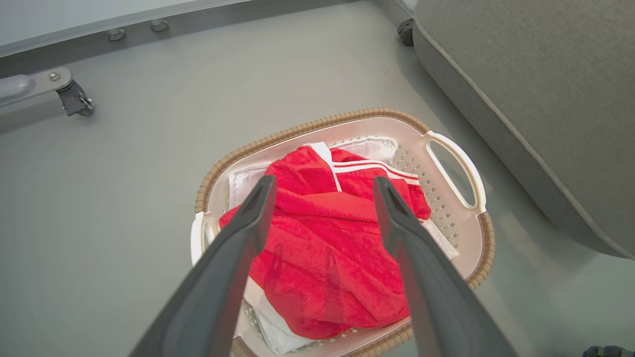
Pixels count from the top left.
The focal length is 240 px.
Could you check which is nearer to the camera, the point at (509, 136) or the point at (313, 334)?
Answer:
point at (313, 334)
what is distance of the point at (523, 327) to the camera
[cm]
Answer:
36.5
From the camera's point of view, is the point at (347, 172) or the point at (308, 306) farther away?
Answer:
point at (347, 172)
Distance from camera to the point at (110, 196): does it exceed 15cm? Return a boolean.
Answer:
True
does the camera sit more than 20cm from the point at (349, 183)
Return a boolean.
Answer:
True
